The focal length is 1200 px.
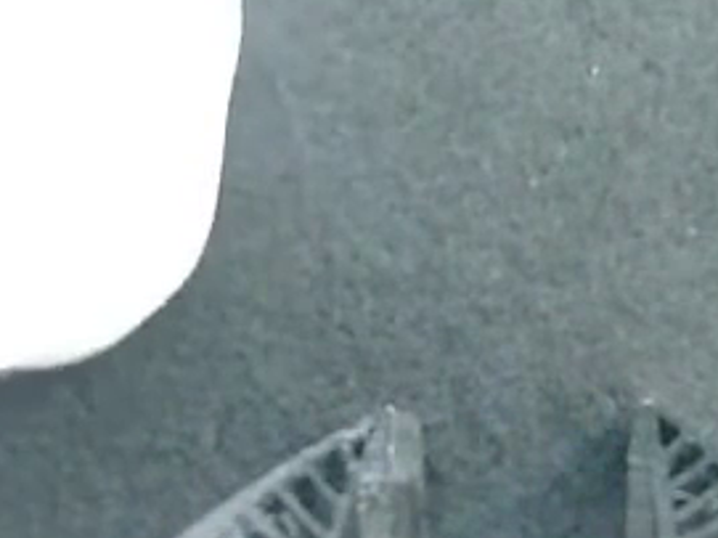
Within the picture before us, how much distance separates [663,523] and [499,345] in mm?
30

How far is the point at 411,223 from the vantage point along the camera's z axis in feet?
0.448

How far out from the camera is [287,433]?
0.137 meters

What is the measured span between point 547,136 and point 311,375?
0.038 m

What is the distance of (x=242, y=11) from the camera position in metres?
0.139

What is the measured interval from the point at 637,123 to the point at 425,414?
4.1 centimetres

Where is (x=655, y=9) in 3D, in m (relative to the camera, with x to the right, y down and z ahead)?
(0.034, -0.030, 0.137)

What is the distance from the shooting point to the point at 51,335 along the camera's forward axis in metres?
0.136

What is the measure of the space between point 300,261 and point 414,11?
31mm

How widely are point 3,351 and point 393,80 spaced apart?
52 millimetres

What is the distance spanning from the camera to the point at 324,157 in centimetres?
13.8

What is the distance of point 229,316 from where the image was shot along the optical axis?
13.9 cm

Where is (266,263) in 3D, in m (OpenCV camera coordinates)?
(-0.011, -0.001, 0.139)

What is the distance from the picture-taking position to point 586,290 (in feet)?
0.442

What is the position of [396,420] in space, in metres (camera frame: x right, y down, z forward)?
(0.004, 0.017, 0.132)

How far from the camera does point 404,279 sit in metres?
0.137

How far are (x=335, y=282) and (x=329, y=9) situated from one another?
0.031 metres

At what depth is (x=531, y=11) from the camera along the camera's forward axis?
0.450 feet
